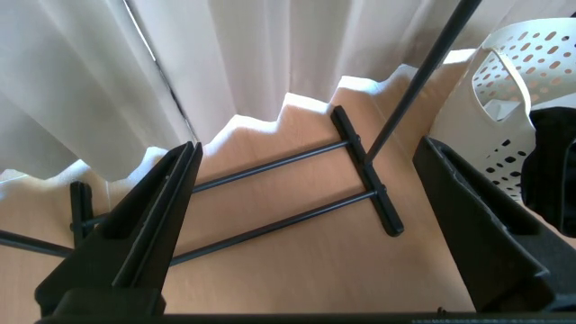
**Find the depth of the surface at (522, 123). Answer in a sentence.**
The estimated depth of the surface at (522, 123) from the camera is 52 cm.

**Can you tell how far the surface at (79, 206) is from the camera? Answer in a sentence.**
The surface at (79, 206) appears at a camera distance of 77 cm.

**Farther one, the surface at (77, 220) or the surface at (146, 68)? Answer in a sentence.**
Depth comparison of the surface at (77, 220) and the surface at (146, 68): the farther is the surface at (77, 220).

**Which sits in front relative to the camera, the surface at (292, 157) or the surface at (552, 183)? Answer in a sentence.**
For the surface at (292, 157) versus the surface at (552, 183), closer to the camera is the surface at (552, 183).

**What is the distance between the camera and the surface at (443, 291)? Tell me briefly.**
The surface at (443, 291) sits 70 cm from the camera.

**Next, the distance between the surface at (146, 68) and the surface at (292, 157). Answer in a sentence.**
The Euclidean distance from the surface at (146, 68) to the surface at (292, 157) measures 44 cm.

